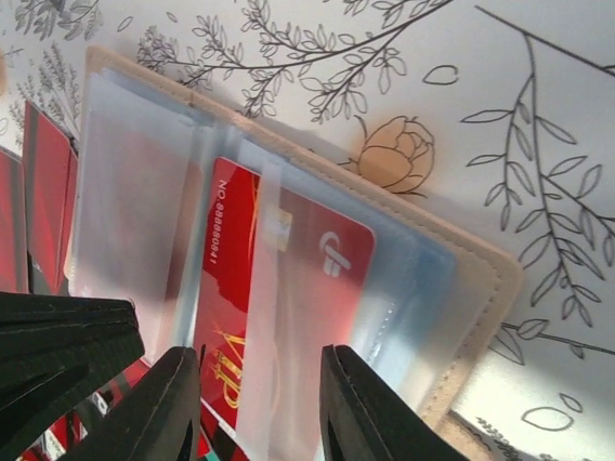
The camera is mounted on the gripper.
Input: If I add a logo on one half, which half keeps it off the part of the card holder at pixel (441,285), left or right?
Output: Left
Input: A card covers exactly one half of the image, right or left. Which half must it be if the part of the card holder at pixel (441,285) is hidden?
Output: Right
